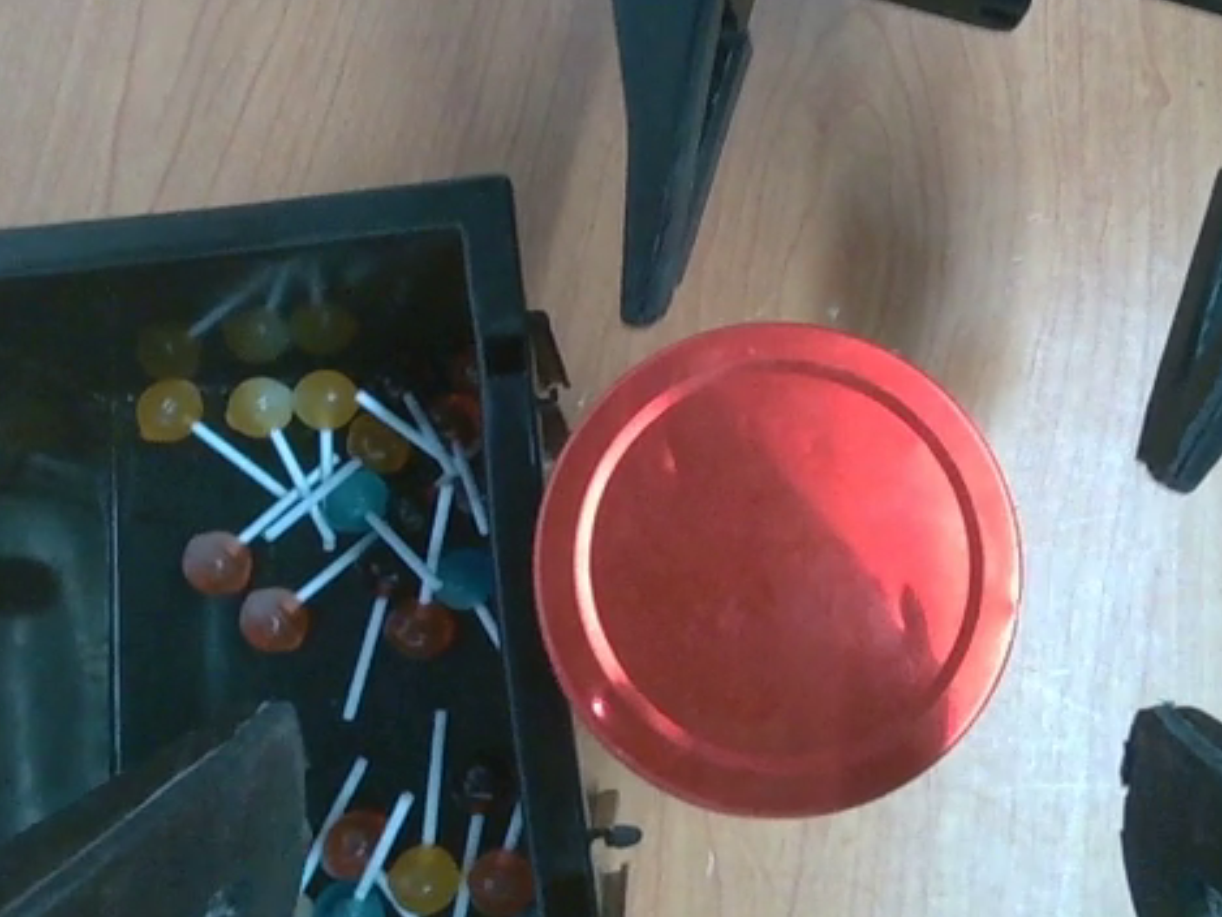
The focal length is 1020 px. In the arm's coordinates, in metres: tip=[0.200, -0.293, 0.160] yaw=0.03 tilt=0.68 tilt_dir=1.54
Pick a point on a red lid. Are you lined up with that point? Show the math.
Red lid: at (780, 543)
Spot straight below the gripper: (704, 749)
Gap right in the image ≈ 0.010 m
Gap up in the image ≈ 0.026 m
Image right, in the arm's axes = (cos(yaw), sin(yaw)) = (cos(0.03), sin(0.03)) = (1.000, 0.030)
Image up, in the arm's axes = (-sin(yaw), cos(yaw)) = (-0.030, 1.000)
Move = gap right × image right + gap up × image up = 0.010 × (1.000, 0.030) + 0.026 × (-0.030, 1.000) = (0.009, 0.026) m
Target = tip + move = (0.200, -0.293) + (0.009, 0.026) = (0.209, -0.267) m
Length of the move = √(0.009² + 0.026²) = 0.028 m
Lined up (within 0.02 m)? 0.028 ≥ 0.02, so no
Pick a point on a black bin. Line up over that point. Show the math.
Black bin: at (56, 655)
Spot straight below the gripper: (704, 749)
Gap right in the image ≈ -0.139 m
Gap up in the image ≈ 0.011 m
Image right, in the arm's axes = (cos(yaw), sin(yaw)) = (cos(0.03), sin(0.03)) = (1.000, 0.030)
Image up, in the arm's axes = (-sin(yaw), cos(yaw)) = (-0.030, 1.000)
Move = gap right × image right + gap up × image up = -0.139 × (1.000, 0.030) + 0.011 × (-0.030, 1.000) = (-0.139, 0.007) m
Target = tip + move = (0.200, -0.293) + (-0.139, 0.007) = (0.061, -0.286) m
Length of the move = √((-0.139)² + 0.007²) = 0.139 m
Lined up already (within 0.02 m)? 0.139 ≥ 0.02, so no
